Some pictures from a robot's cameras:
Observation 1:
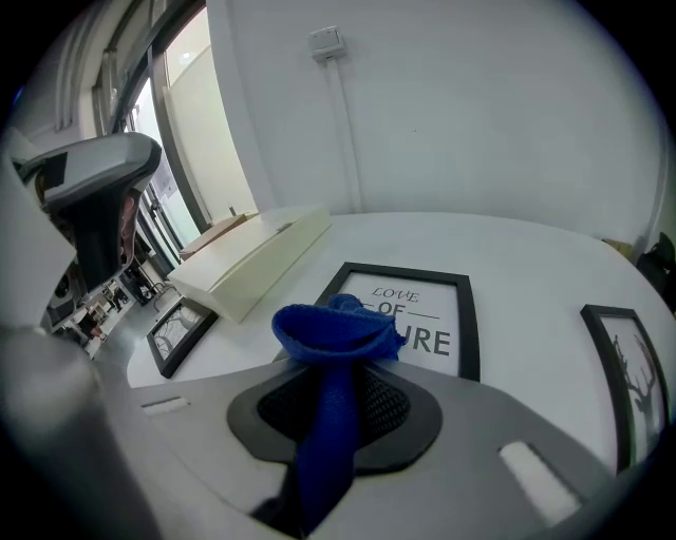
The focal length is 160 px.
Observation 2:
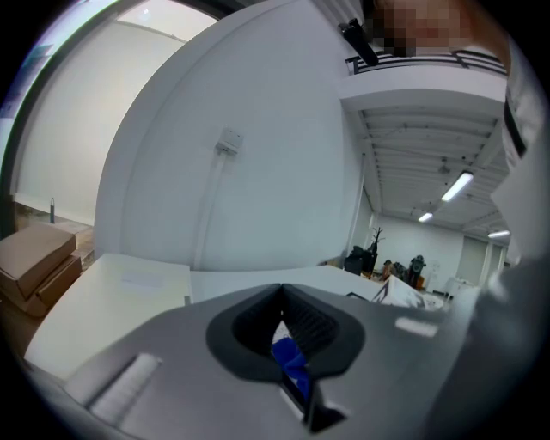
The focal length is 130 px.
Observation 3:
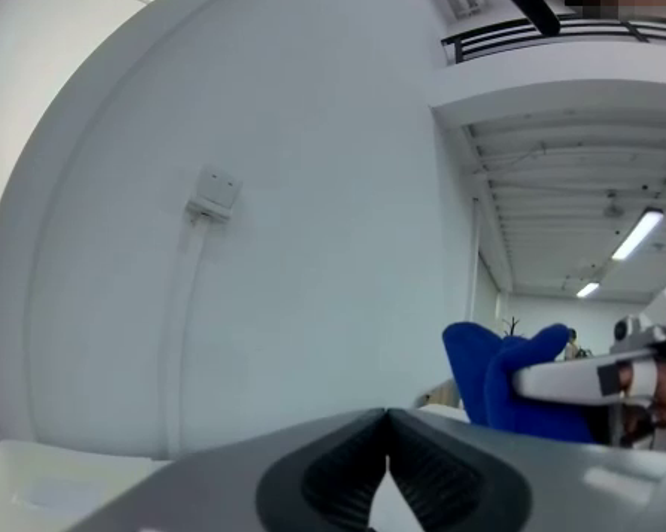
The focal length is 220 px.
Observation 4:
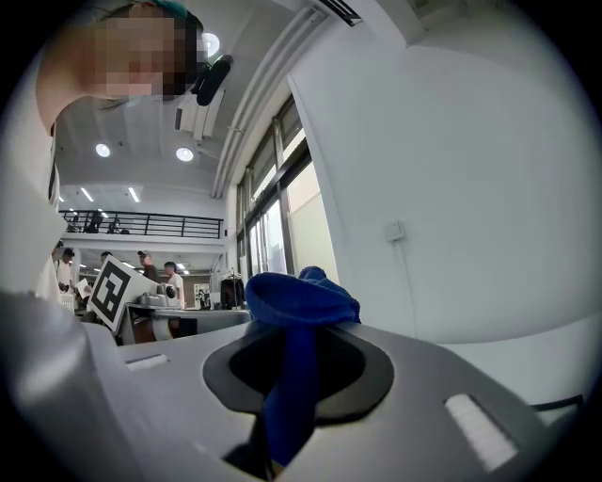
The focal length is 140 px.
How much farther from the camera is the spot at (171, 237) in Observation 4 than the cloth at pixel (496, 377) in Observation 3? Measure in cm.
327.6 cm

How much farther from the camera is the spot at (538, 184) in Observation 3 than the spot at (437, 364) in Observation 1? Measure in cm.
152.3 cm

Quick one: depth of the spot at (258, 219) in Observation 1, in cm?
38.4 cm

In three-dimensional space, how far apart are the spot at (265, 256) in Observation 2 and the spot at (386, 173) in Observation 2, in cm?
325.5 cm

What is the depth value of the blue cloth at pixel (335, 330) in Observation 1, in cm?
9.5 cm

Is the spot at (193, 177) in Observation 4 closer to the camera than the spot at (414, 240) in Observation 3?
no

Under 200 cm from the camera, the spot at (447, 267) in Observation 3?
yes

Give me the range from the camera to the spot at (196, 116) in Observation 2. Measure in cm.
32.8 cm

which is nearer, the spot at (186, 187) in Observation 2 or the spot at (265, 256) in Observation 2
the spot at (186, 187) in Observation 2

